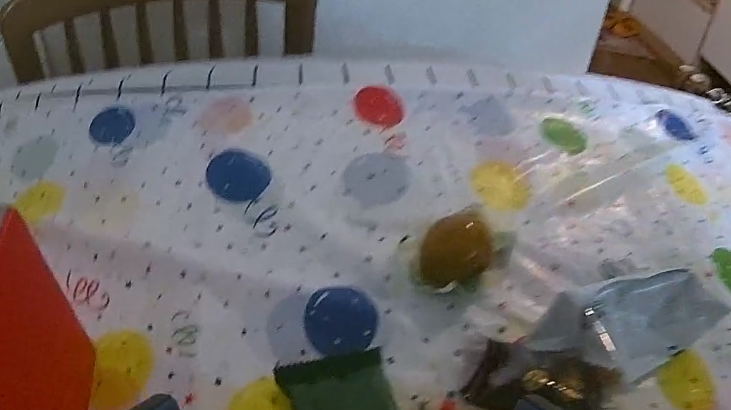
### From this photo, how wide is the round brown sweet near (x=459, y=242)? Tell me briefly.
Just about 1.7 in.

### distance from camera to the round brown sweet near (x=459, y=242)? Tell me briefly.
11.3 in, roughly.

